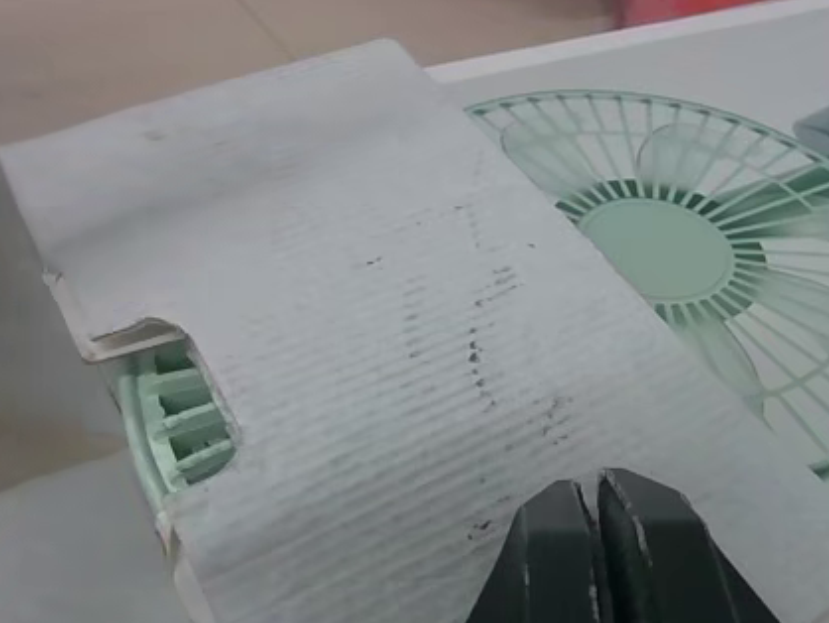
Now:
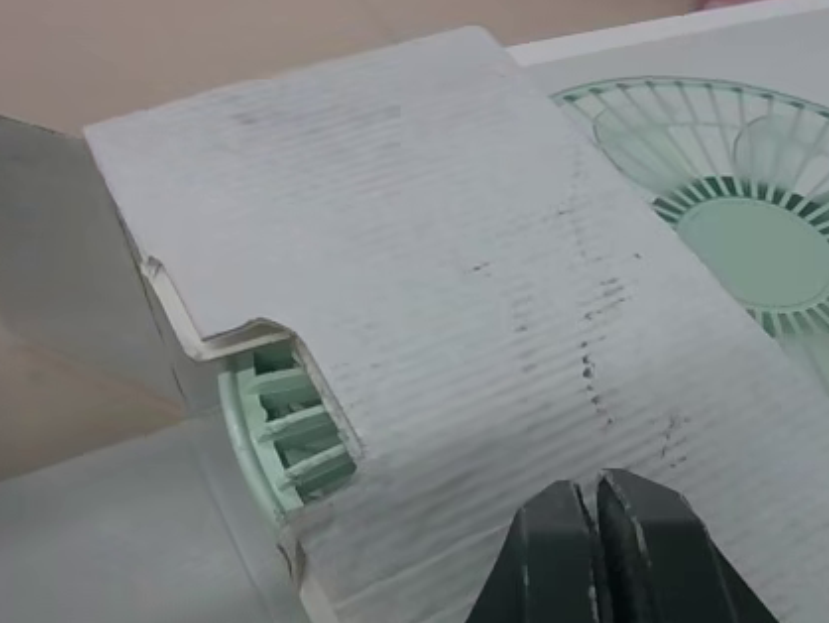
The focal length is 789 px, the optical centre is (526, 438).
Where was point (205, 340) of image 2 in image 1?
[95, 340]
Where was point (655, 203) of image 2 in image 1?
[557, 205]
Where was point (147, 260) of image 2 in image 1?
[48, 269]
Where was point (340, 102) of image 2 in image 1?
[250, 116]
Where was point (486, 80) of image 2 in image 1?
[398, 94]
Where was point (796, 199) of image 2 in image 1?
[697, 198]
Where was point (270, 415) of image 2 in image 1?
[167, 413]
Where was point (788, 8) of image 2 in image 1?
[704, 25]
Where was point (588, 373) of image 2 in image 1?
[474, 358]
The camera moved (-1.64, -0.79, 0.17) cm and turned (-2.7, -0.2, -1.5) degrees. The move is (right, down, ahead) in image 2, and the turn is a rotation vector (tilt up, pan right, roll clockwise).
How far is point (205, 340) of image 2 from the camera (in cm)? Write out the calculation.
Match in image 1: (95, 340)
Lens distortion: small
Without the rotation = (95, 340) rotated by (2.7, 0.2, 1.5) degrees = (99, 291)
Shift in x = 99 - 205 = -106 px
Pixels from centre = 99 - 526 = -427 px
Depth = (focal length * move right - pixels from centre * move ahead) / shift = (789 * (-1.64) - (-427) * 0.17) / (-106) = (-1293.96 - (-72.59)) / (-106) = -1221.37 / (-106) = 11.5 cm
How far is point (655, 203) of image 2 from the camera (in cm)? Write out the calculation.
Match in image 1: (557, 205)
Lens distortion: small
Without the rotation = (557, 205) rotated by (2.7, 0.2, 1.5) degrees = (567, 165)
Shift in x = 567 - 655 = -88 px
Pixels from centre = 567 - 526 = 41 px
Depth = (focal length * move right - pixels from centre * move ahead) / shift = (789 * (-1.64) - 41 * 0.17) / (-88) = (-1293.96 - 6.97) / (-88) = -1300.93 / (-88) = 14.8 cm
